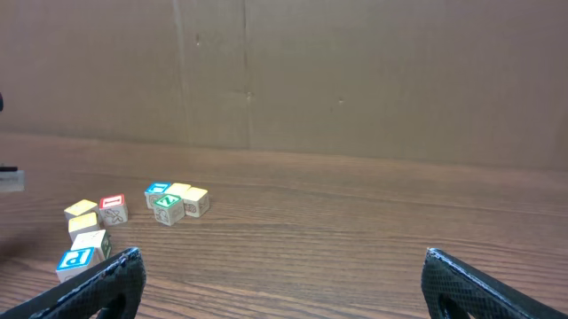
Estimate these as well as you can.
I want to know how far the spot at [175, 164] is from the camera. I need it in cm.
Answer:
approx. 58.0 cm
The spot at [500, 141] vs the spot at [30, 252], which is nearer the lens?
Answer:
the spot at [30, 252]
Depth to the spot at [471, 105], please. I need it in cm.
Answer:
approx. 53.0 cm
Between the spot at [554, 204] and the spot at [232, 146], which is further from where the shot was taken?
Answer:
the spot at [232, 146]
